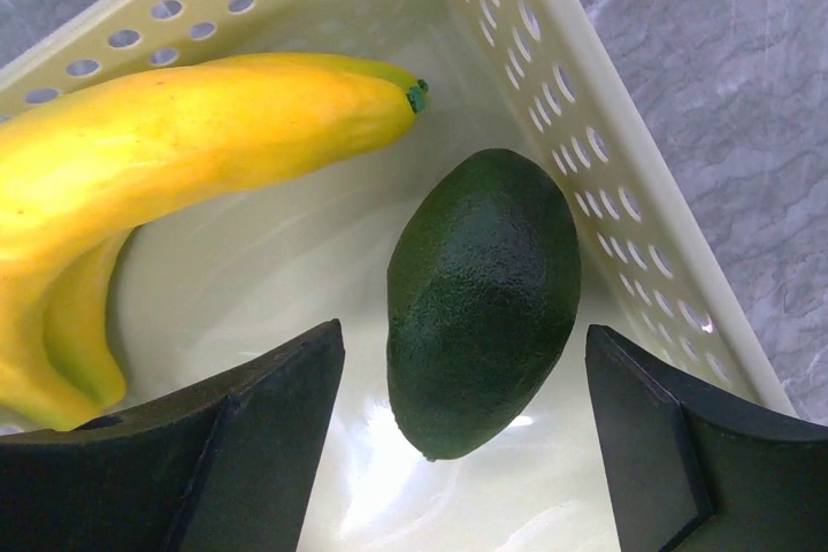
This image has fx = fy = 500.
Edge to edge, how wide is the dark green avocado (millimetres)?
~53 mm

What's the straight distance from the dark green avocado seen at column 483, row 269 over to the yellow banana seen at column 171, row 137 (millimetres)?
~78 mm

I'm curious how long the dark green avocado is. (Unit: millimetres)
~84 mm

